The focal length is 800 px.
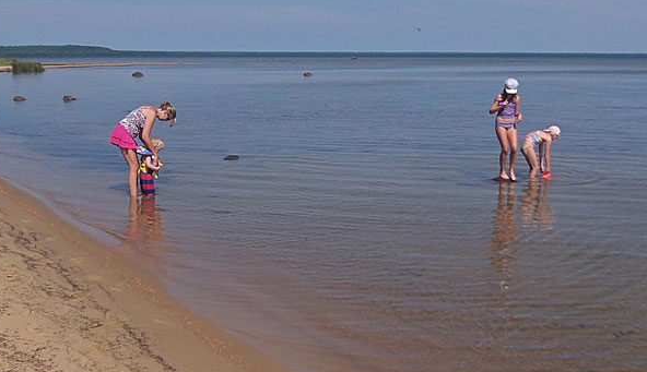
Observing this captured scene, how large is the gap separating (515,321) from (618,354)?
939mm

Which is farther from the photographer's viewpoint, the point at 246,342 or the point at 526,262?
the point at 526,262

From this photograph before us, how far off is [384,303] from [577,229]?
403 centimetres

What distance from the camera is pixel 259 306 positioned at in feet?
24.4

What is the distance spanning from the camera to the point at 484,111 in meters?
30.1

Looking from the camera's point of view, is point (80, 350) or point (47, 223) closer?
point (80, 350)

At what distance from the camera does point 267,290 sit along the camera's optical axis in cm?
789

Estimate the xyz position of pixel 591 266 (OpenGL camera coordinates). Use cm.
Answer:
(287, -87, -868)

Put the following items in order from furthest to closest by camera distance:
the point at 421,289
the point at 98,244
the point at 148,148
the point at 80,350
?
the point at 148,148 > the point at 98,244 > the point at 421,289 > the point at 80,350

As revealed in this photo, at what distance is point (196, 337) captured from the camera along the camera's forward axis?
636cm

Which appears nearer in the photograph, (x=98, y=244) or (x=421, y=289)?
(x=421, y=289)

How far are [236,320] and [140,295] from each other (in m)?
1.00

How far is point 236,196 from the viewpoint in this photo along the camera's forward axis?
42.2 feet

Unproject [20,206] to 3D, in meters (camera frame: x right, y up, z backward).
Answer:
(-4.32, -0.30, -11.30)

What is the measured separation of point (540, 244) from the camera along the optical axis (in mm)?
9648

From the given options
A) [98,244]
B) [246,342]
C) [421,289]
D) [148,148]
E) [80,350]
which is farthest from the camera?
[148,148]

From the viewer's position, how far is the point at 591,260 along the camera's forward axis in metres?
8.95

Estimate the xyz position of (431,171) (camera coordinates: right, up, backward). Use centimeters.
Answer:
(206, 27, -1545)

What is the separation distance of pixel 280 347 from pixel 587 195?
7.97m

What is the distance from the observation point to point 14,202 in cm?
1163

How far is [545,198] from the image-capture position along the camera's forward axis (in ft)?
41.6

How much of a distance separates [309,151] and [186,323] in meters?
12.1

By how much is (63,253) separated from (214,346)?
3056 millimetres
